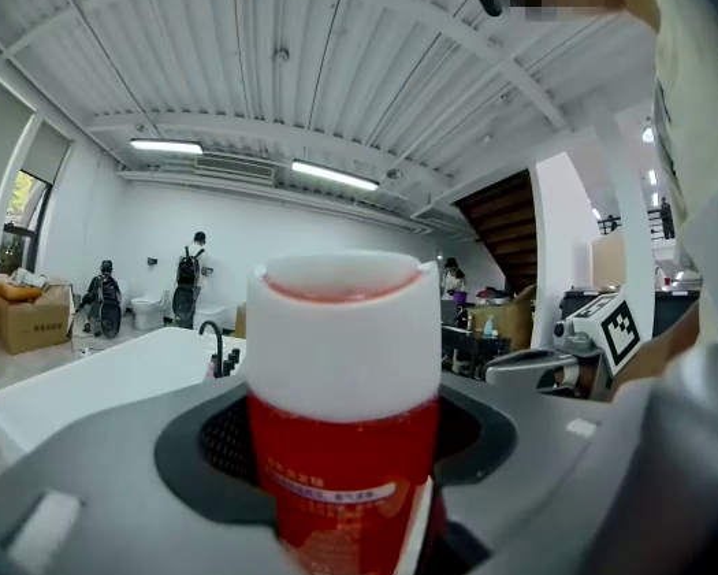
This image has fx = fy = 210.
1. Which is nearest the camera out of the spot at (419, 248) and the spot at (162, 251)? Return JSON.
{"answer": "spot at (162, 251)"}
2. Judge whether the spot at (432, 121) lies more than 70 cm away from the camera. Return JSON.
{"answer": true}
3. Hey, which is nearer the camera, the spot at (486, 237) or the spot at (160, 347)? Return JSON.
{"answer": "spot at (160, 347)"}
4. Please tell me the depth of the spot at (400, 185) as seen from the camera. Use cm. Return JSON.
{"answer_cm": 294}
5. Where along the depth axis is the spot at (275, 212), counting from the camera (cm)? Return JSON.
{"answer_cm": 328}
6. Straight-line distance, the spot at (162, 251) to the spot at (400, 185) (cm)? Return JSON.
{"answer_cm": 407}
